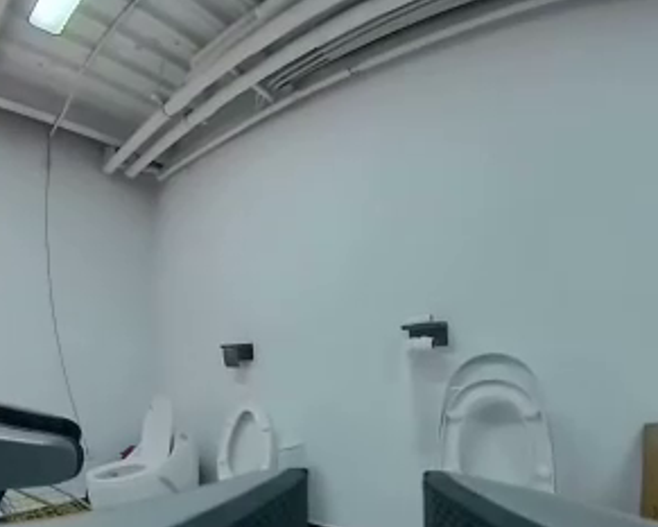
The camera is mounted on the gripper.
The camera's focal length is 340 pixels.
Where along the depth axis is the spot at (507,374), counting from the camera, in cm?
99.0cm
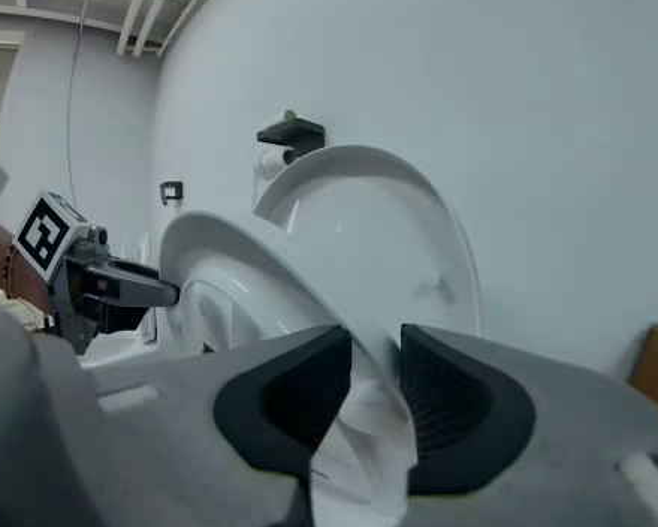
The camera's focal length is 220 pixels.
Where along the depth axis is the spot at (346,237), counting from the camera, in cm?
29.8cm
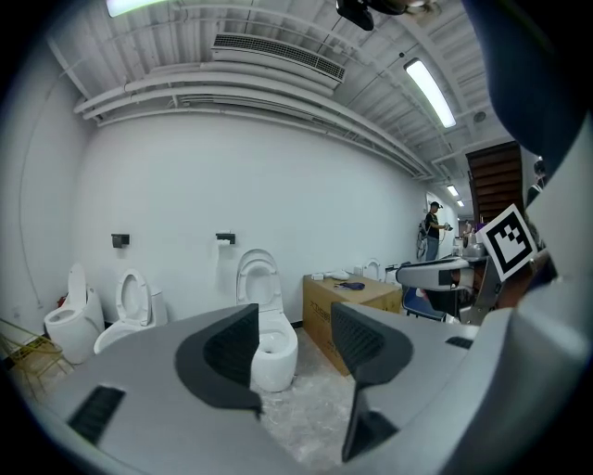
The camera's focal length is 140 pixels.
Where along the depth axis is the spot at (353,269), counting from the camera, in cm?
184.1cm
